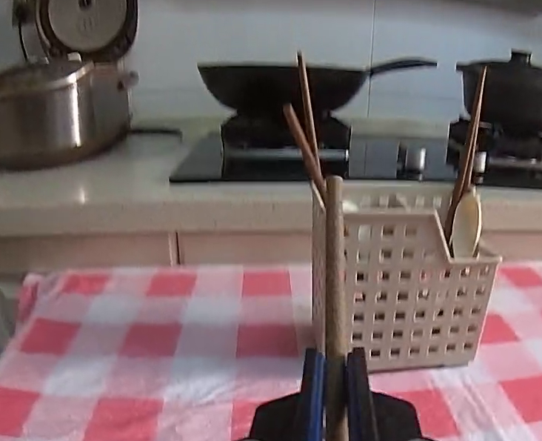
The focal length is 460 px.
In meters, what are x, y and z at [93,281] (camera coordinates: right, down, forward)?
(-0.222, 0.071, 0.537)

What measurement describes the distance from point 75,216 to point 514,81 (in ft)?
2.399

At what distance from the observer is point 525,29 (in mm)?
1013

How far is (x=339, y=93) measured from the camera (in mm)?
722

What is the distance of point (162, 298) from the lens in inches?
19.68

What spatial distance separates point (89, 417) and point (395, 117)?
0.992 meters

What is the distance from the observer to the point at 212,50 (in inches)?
40.91

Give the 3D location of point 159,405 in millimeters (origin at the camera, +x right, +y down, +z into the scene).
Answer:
(-91, 142, 332)

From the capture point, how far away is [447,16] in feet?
3.314

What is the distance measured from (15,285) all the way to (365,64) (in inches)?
35.08

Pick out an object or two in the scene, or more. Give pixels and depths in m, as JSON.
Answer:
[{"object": "white perforated basket", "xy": [405, 298], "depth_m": 0.341}, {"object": "pale wooden chopstick", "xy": [332, 283], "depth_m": 0.141}, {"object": "pale spoon", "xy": [466, 227], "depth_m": 0.372}, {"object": "red-and-white checked tablecloth", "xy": [131, 379], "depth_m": 0.364}]

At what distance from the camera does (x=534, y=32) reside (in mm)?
1016

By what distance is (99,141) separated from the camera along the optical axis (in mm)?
808

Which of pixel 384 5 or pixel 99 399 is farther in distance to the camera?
pixel 384 5

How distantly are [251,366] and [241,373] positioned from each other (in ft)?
0.047

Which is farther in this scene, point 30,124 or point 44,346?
point 30,124

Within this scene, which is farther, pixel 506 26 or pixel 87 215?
pixel 506 26

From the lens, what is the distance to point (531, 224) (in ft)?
1.792
